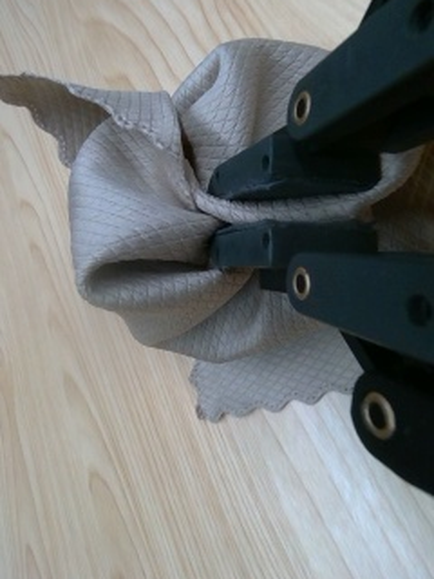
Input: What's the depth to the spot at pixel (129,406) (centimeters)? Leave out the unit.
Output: 18.5
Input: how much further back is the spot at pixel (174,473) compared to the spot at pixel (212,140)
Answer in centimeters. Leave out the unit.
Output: 5.4
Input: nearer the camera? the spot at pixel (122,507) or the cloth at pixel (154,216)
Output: cloth at pixel (154,216)
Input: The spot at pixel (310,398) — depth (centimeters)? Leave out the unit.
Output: 13.8
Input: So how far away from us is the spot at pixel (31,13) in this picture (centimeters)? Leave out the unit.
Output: 26.4
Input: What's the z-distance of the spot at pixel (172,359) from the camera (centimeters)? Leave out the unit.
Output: 17.3
